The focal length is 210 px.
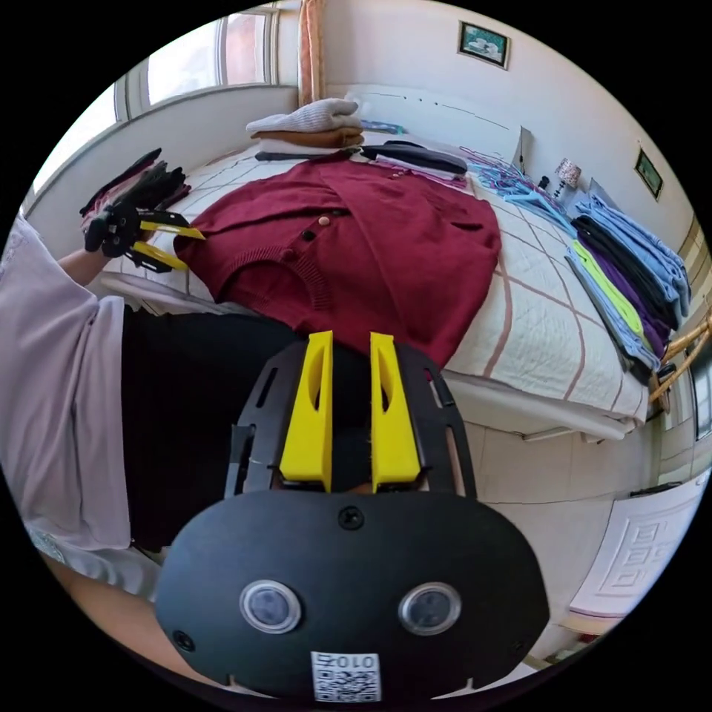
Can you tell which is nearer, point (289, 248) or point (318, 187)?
point (289, 248)

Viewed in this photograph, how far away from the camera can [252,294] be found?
291mm

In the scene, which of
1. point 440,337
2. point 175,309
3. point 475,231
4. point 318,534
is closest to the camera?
point 318,534

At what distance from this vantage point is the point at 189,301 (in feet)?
1.156

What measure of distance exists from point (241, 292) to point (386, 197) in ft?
1.030

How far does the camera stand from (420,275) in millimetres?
255

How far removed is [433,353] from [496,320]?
0.385 feet

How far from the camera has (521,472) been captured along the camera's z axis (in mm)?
701

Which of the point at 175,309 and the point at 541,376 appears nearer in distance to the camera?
the point at 541,376

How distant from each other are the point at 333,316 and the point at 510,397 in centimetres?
33.4

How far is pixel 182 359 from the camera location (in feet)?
0.712

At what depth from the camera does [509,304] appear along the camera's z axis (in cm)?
26.3

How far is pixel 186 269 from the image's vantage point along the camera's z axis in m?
0.305

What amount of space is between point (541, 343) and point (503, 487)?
79.6 centimetres

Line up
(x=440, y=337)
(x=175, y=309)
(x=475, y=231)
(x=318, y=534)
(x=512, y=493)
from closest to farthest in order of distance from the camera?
1. (x=318, y=534)
2. (x=440, y=337)
3. (x=475, y=231)
4. (x=175, y=309)
5. (x=512, y=493)

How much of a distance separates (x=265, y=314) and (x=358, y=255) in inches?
6.28

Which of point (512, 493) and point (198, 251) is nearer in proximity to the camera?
point (198, 251)

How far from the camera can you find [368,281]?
0.260 meters

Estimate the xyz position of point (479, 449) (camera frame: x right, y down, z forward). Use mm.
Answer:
(526, 366, 754)

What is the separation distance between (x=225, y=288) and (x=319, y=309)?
0.179 meters

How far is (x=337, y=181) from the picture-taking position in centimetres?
34.3

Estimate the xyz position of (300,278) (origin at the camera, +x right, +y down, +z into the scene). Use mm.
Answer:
(-81, -122, 274)

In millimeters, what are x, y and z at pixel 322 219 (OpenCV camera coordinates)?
(-53, -226, 275)
